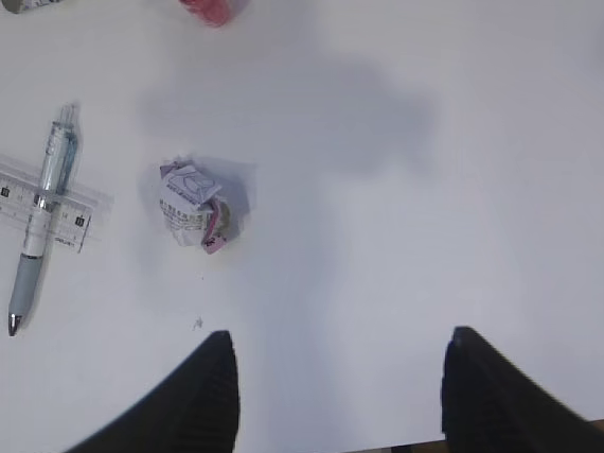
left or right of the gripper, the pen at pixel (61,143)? left
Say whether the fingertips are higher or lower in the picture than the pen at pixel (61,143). Lower
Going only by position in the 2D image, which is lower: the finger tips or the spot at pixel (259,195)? The finger tips
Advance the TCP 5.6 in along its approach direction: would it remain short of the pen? Yes
